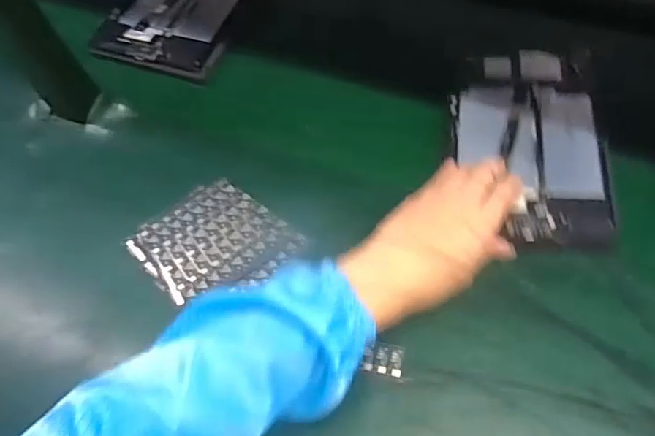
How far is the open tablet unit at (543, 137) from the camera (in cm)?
51.0
